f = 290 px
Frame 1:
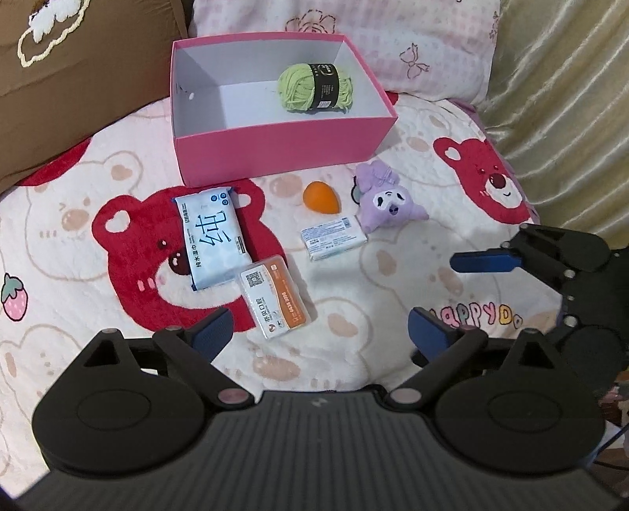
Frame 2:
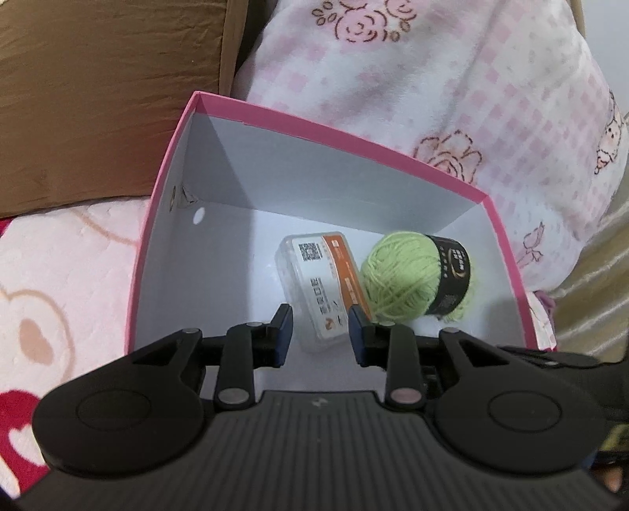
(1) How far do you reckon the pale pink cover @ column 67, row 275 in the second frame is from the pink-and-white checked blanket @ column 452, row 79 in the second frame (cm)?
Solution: 34.0cm.
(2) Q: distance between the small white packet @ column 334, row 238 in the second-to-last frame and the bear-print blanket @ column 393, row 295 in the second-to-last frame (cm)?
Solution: 11.0cm.
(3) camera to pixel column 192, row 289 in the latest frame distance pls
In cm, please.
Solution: 20.4cm.
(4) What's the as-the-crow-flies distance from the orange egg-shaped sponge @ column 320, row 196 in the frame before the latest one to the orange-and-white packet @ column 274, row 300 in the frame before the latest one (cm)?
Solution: 14.9cm.
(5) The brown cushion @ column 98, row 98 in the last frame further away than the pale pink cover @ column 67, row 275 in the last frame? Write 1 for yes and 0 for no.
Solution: 0
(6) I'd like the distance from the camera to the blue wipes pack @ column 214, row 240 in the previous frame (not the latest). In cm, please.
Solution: 33.7cm.
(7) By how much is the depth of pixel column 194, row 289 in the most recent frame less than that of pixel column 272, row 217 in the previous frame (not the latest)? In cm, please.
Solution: 18.3cm.
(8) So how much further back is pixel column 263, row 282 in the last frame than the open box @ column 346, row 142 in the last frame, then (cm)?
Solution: 3.6cm.
